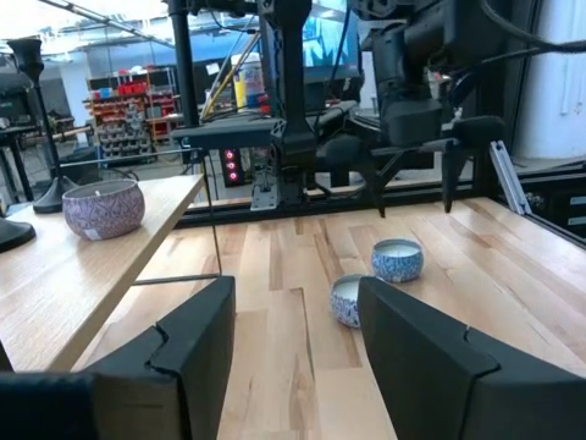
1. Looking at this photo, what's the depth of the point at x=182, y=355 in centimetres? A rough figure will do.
Approximately 6 cm
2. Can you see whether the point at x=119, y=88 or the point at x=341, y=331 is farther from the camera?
The point at x=119, y=88
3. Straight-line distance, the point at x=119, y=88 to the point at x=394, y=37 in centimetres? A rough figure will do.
Approximately 378 cm
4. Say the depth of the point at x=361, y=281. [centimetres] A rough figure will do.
Approximately 11 cm
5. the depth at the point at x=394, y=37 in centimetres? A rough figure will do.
Approximately 41 cm
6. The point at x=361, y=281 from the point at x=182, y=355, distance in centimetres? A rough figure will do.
Approximately 6 cm
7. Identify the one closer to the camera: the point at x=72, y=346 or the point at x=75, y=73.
The point at x=72, y=346
